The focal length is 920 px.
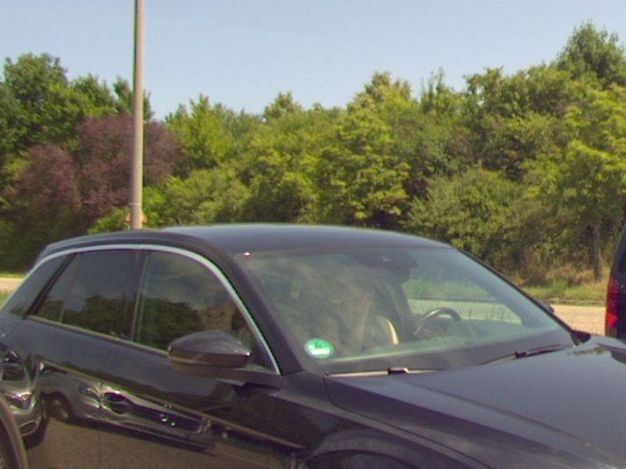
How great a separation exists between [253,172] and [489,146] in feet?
46.8

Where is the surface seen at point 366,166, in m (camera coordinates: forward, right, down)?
(36.35, 2.15, -2.61)

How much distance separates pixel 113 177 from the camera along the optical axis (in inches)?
1952

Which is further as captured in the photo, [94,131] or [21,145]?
[21,145]

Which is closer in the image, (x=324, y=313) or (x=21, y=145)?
(x=324, y=313)

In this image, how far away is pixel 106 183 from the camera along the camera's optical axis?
49963mm

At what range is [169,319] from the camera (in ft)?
12.7

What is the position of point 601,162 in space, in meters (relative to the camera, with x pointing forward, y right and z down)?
(26.22, 8.52, -2.06)

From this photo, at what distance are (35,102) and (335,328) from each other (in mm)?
60501

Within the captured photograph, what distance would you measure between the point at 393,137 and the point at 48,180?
860 inches

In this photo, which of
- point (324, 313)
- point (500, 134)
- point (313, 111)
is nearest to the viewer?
point (324, 313)

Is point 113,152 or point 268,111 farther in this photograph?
point 268,111

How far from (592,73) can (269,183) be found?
14768 mm

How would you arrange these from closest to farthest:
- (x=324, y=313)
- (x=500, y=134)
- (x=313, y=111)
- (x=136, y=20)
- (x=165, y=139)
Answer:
(x=324, y=313) < (x=136, y=20) < (x=500, y=134) < (x=313, y=111) < (x=165, y=139)

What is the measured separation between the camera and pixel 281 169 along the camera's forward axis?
127 ft

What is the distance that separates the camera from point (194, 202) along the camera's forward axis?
154 ft

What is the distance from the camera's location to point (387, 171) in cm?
3565

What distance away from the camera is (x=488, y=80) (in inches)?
1399

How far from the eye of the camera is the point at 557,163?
27.4 m

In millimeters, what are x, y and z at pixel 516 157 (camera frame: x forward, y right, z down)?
(33261, 7514, -2788)

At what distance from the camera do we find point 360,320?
4.29 m

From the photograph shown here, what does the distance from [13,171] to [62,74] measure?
289 inches

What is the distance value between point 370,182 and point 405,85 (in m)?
21.8
